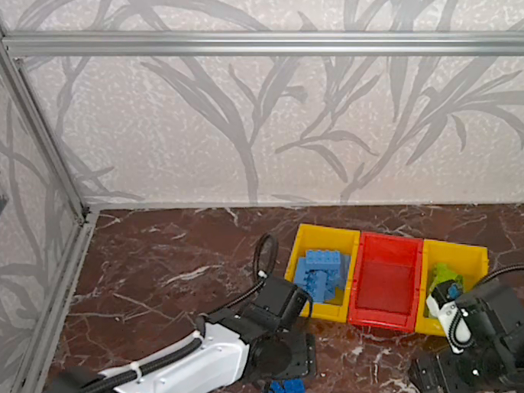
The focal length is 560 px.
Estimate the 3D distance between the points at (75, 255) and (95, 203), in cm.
13.9
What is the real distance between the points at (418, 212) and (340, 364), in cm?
41.3
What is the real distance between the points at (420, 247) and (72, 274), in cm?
70.3
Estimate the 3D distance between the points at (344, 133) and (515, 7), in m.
0.378
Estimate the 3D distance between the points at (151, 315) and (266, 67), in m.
0.504
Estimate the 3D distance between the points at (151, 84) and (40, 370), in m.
0.556
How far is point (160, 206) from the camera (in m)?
1.248
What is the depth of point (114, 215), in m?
1.223
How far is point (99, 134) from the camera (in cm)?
112.5
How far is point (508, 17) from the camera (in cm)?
95.2
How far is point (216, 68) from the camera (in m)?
1.018
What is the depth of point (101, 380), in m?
0.498
